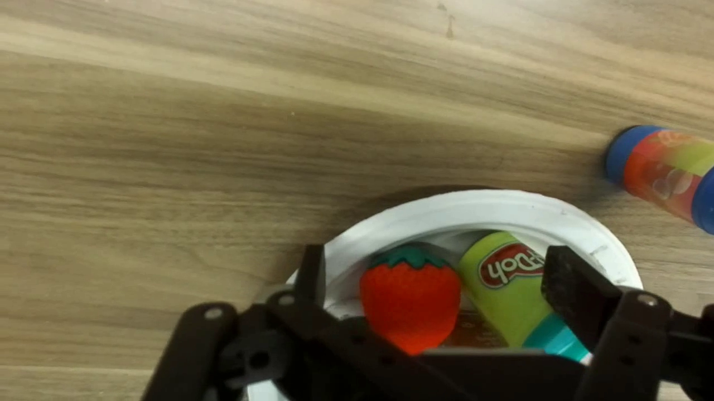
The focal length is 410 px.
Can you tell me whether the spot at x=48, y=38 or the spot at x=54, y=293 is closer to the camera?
the spot at x=48, y=38
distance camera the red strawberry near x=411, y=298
169 millimetres
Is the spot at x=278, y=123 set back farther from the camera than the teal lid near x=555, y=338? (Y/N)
Y
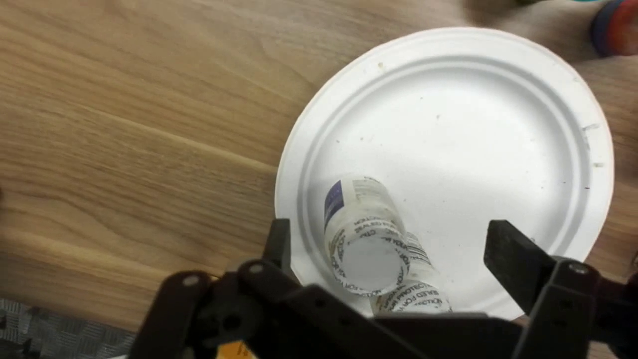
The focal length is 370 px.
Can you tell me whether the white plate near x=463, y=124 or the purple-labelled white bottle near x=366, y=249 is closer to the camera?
the purple-labelled white bottle
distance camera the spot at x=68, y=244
273 millimetres
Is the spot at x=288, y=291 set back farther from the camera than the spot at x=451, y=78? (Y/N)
N
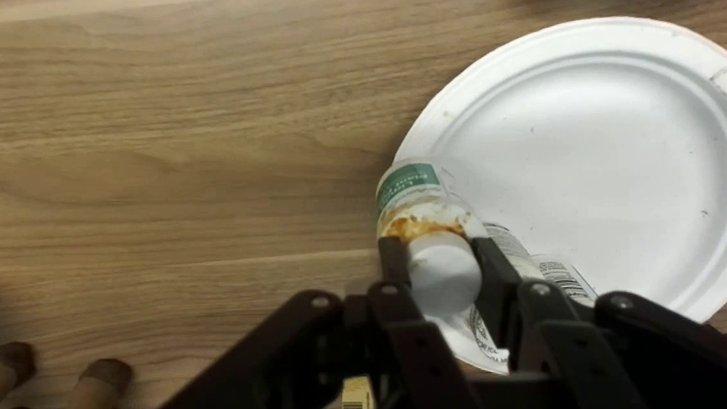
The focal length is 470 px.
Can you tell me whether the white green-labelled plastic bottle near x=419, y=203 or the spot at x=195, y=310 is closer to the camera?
the white green-labelled plastic bottle near x=419, y=203
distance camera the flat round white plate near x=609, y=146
272 millimetres
